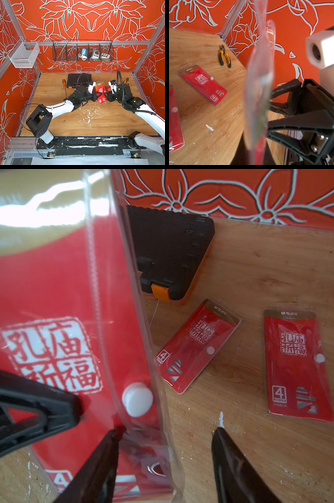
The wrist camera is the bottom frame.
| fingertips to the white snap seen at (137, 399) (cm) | 3 |
